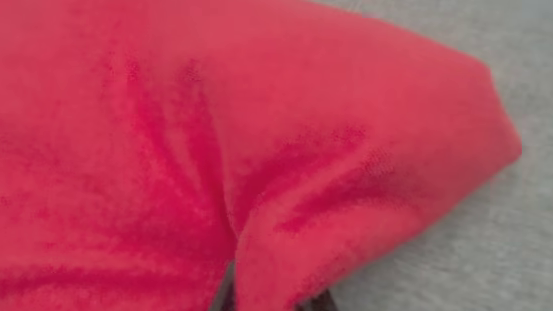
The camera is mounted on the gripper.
So how far away from us is the spot at pixel (507, 293) in this picture? Use inches.

~3.7 in

Report the depth value at the spot at pixel (538, 51). Use inches.

~5.0 in

How far does the camera sit from the spot at pixel (443, 28)? Use inches.

~5.4 in

Taking depth into account, what's the distance between the spot at pixel (443, 28) and the spot at pixel (507, 293)? Use inches.

~2.9 in

What distance is there between the spot at pixel (438, 278) and the spot at pixel (499, 262)? Use inches.

~0.5 in

From the camera, how far is the spot at pixel (438, 278)? Use inches.

~3.8 in

i need the depth for the spot at pixel (499, 262)
Use inches.

~3.8 in

